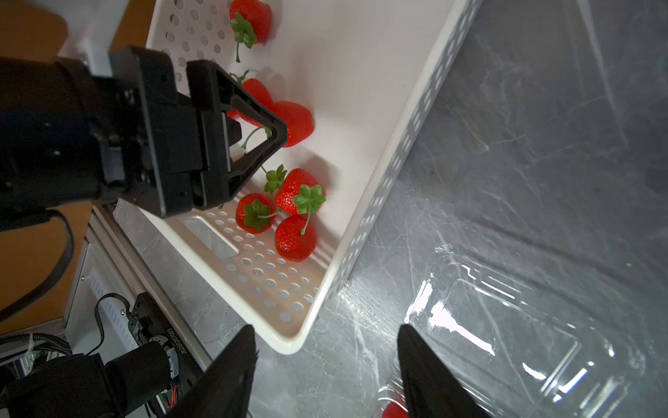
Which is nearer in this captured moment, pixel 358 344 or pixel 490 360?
pixel 490 360

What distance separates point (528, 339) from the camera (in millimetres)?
159

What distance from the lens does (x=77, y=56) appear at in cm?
10.7

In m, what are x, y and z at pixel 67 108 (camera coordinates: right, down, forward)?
(-0.107, -0.037, 0.096)

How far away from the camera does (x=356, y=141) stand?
0.212 metres

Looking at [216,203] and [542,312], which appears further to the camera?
[542,312]

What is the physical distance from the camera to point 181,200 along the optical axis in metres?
0.115

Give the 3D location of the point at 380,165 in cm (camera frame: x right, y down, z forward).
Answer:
(2.7, -1.9, 12.2)

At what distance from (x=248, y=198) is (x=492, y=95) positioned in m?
0.217

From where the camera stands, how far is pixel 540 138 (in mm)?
156

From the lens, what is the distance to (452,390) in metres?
0.062

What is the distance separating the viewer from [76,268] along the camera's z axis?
47.3 centimetres

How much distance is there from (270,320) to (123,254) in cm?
38.5

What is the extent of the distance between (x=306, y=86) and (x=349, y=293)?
192 mm

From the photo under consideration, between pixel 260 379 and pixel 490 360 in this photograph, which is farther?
pixel 260 379

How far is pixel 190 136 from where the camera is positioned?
0.377ft

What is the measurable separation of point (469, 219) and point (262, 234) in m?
0.189

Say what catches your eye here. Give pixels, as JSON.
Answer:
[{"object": "clear container", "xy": [524, 325]}]
